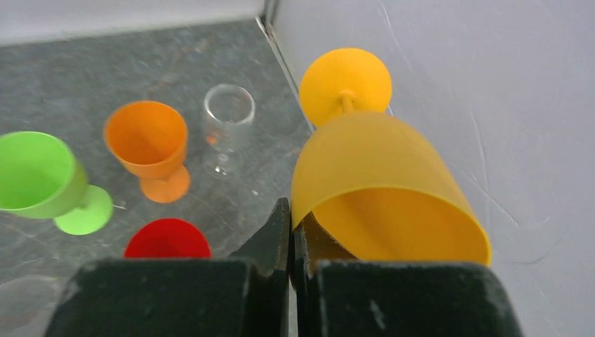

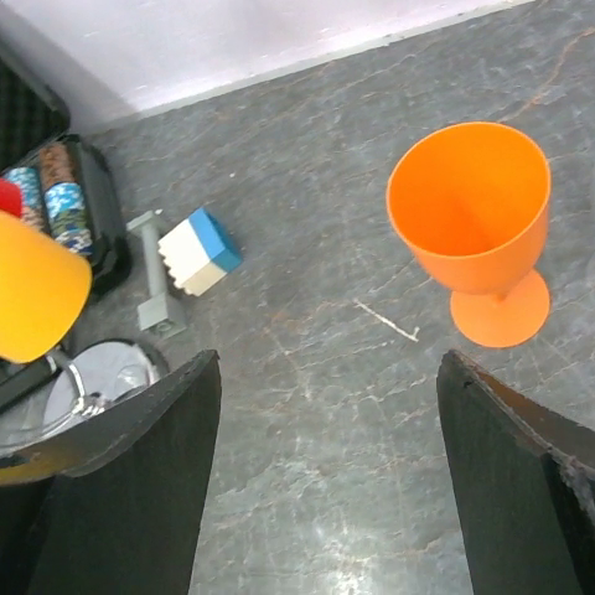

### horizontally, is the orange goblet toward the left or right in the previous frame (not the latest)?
Left

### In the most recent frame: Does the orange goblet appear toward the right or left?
Right

